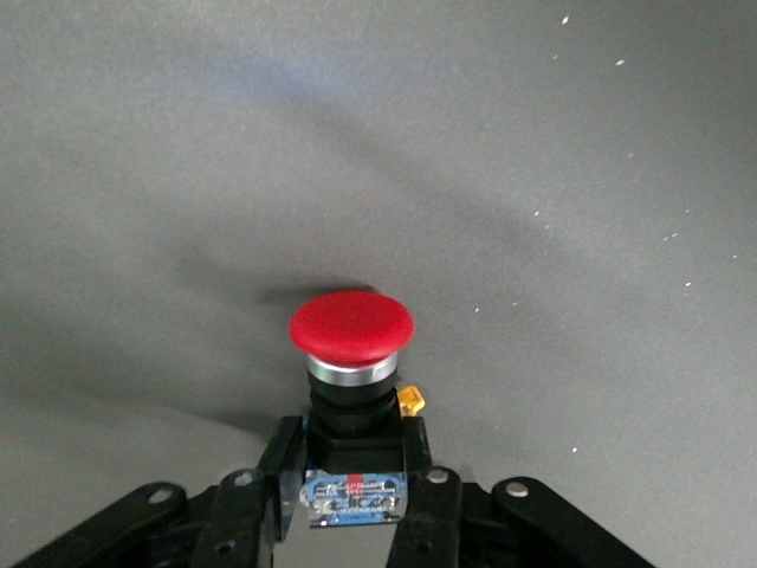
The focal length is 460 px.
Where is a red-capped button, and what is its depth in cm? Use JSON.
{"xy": [345, 328], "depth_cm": 13.6}
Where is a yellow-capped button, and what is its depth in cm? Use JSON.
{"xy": [411, 399], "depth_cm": 17.2}
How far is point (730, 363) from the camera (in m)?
0.191
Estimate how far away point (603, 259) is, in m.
0.167
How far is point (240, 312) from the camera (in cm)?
15.7
